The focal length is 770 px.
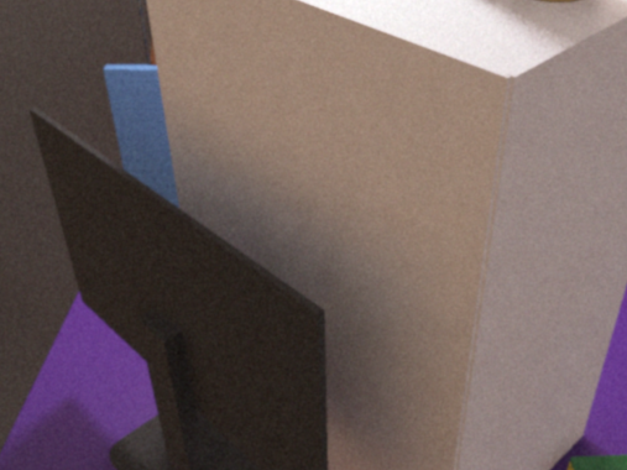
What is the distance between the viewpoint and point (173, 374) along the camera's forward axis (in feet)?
2.907

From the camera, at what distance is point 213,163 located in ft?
2.893

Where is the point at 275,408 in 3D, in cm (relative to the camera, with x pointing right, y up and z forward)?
(-3.8, -17.4, 77.3)

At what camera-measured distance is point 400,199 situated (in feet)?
2.173

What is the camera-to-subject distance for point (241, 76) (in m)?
0.761

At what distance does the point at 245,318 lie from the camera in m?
0.732

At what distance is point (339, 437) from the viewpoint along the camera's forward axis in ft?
3.100

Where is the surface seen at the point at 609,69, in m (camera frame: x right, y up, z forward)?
(0.238, 0.133, 0.619)

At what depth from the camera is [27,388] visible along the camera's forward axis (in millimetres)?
2049

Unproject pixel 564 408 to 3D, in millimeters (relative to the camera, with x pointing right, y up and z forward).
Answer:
(311, -216, 957)

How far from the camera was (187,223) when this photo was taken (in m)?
0.735

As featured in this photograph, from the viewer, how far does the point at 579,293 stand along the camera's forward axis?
0.807 metres
